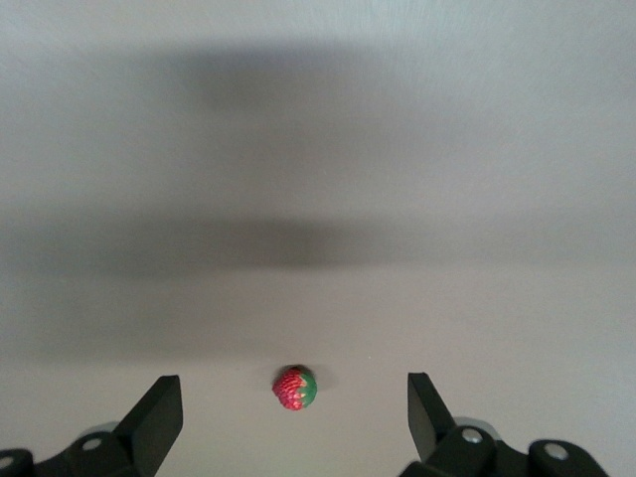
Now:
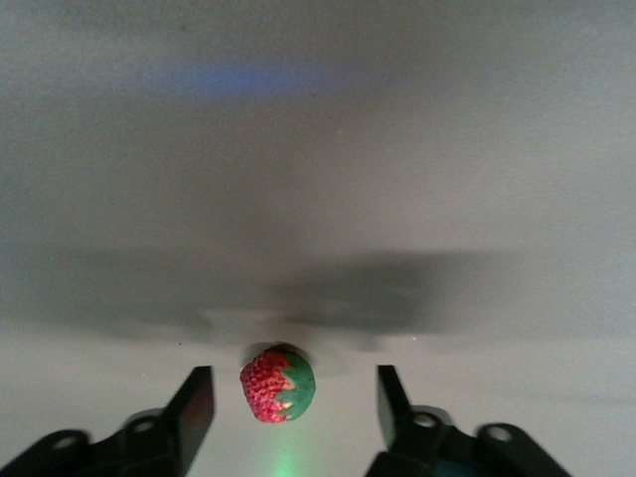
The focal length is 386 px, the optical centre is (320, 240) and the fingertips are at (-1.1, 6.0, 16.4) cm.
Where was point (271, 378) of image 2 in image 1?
[294, 380]
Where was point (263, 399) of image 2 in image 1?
[289, 393]
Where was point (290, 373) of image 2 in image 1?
[304, 376]
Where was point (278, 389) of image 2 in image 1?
[298, 386]
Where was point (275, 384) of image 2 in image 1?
[296, 383]
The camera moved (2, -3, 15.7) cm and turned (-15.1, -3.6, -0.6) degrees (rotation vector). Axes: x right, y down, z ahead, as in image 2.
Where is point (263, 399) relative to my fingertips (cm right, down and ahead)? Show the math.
Match in image 1: (289, 393)
Lens distortion: small
Without the rotation = (289, 393) rotated by (15.1, 3.6, 0.6) degrees = (314, 284)
Parallax in y = 284 - 399 = -115 px
Pixels from centre = 284 - 240 = 44 px
Depth = (focal length * move down - pixels from centre * move ahead) / parallax = (386 * (-3) - 44 * 15.7) / (-115) = (-1158 - 690.8) / (-115) = -1848.8 / (-115) = 16.1 cm
Right of the camera = (x - centre x) * depth / focal length = (263 - 320) * 16.1 / 386 = -2.4 cm
Down from the camera = (y - centre y) * depth / focal length = (399 - 240) * 16.1 / 386 = 6.6 cm
From the fingertips = (right, down, depth) - fingertips = (-2.4, 6.6, 16.1) - (-1.1, 6.0, 16.4) = (-1.3, 0.6, -0.3) cm
If I closed now, would that point be between the fingertips? yes
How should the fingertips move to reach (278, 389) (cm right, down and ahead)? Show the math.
Match in image 1: (298, 386)
Lens distortion: small
Without the rotation = (298, 386) rotated by (15.1, 3.6, 0.6) degrees = (322, 278)
Parallax in y = 278 - 389 = -111 px
Pixels from centre = 278 - 240 = 38 px
Depth = (focal length * move down - pixels from centre * move ahead) / parallax = (386 * (-3) - 38 * 15.7) / (-111) = (-1158 - 596.6) / (-111) = -1754.6 / (-111) = 15.8 cm
Right of the camera = (x - centre x) * depth / focal length = (278 - 320) * 15.8 / 386 = -1.7 cm
Down from the camera = (y - centre y) * depth / focal length = (389 - 240) * 15.8 / 386 = 6.1 cm
From the fingertips = (right, down, depth) - fingertips = (-1.7, 6.1, 15.8) - (-1.1, 6.0, 16.4) = (-0.6, 0.1, -0.6) cm
If I closed now, would that point be between the fingertips? yes
